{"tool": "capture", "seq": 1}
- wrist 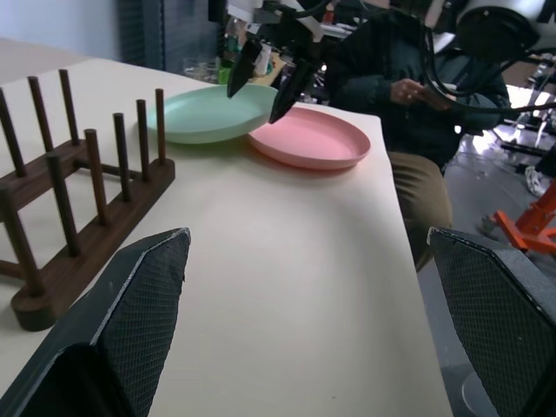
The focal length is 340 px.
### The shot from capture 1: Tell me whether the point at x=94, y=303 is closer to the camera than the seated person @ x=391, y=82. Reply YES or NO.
YES

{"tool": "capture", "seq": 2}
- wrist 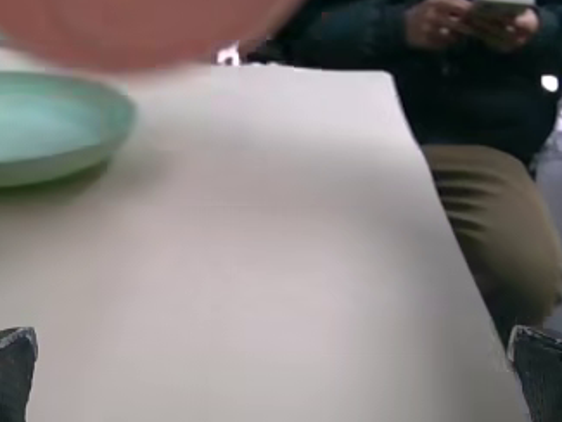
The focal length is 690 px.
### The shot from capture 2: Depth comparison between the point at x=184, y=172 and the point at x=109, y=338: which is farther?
point at x=184, y=172

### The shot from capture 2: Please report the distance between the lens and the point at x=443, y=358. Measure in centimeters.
30.2

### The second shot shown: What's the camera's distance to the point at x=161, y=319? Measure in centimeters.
30.8

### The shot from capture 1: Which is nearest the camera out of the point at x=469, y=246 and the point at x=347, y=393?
point at x=469, y=246

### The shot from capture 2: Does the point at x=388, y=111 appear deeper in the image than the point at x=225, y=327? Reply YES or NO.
YES

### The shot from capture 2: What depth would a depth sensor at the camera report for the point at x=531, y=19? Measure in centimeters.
100.8

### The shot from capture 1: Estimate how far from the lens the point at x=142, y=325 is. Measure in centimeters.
7.0

